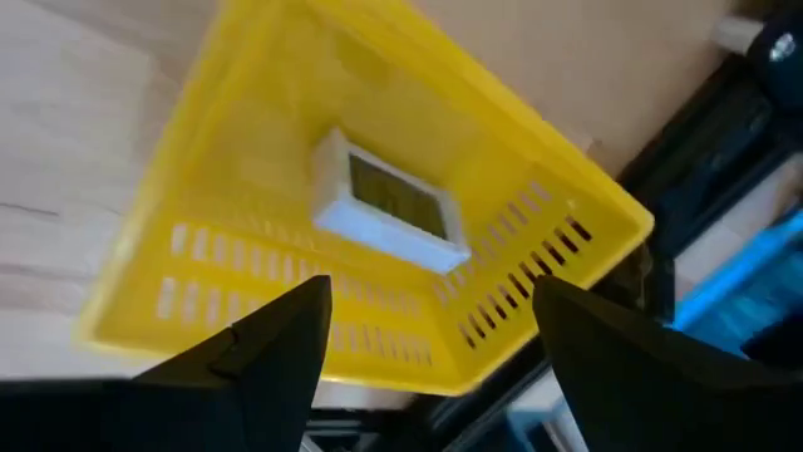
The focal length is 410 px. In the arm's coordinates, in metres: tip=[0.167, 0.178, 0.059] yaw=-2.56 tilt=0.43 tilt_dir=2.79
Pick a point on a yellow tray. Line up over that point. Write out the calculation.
Yellow tray: at (314, 64)
Where the gripper would land: (384, 171)
Error right in the picture ≈ -0.020 m
Error up in the picture ≈ 0.038 m
Picture right, in the arm's axes = (cos(yaw), sin(yaw)) = (cos(-2.56), sin(-2.56)) = (-0.836, -0.549)
Picture up, in the arm's axes = (-sin(yaw), cos(yaw)) = (0.549, -0.836)
Move = error right × picture right + error up × picture up = -0.020 × (-0.836, -0.549) + 0.038 × (0.549, -0.836) = (0.038, -0.021) m
Goal = tip + move = (0.167, 0.178) + (0.038, -0.021) = (0.205, 0.157) m
Distance to move = √(0.038² + (-0.021)²) = 0.043 m
Lined up before moving (within 0.02 m)? 0.043 ≥ 0.02, so no
